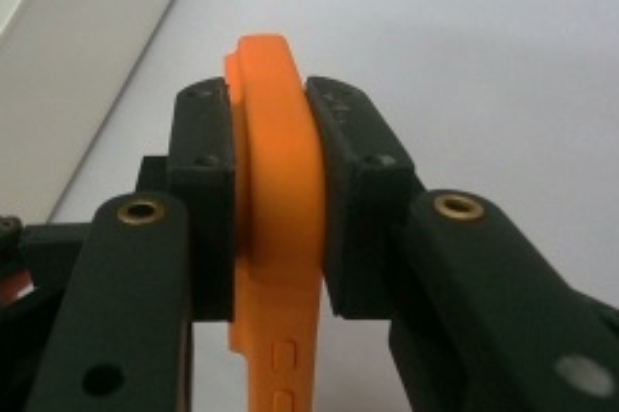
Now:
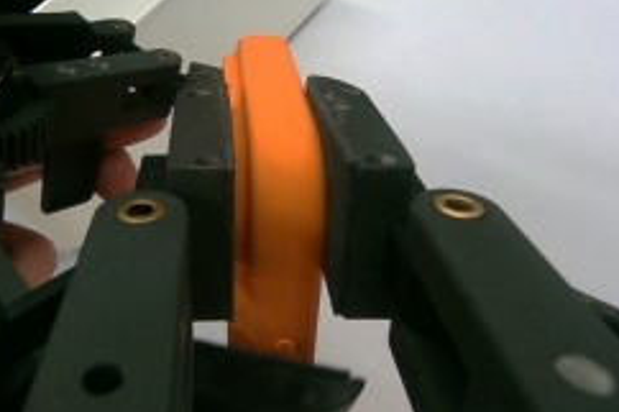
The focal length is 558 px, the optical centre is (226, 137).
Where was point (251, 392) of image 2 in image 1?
moved
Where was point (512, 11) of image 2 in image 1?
out of view
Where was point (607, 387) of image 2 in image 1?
on the gripper
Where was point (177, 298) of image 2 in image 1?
on the gripper
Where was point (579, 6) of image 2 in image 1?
out of view
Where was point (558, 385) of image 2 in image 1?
on the gripper
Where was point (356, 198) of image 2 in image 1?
on the gripper
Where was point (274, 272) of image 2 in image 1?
moved
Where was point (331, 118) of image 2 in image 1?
on the gripper
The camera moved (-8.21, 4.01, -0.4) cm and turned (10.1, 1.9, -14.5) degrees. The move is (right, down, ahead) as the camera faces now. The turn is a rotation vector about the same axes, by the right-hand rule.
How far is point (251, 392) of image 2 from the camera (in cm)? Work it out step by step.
Match in image 1: it moved, so can't triangulate
Depth by eye ≈ 8.3 cm
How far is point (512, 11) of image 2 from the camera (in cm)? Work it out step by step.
Match in image 1: out of view, so can't triangulate
Depth by eye ≈ 33.7 cm
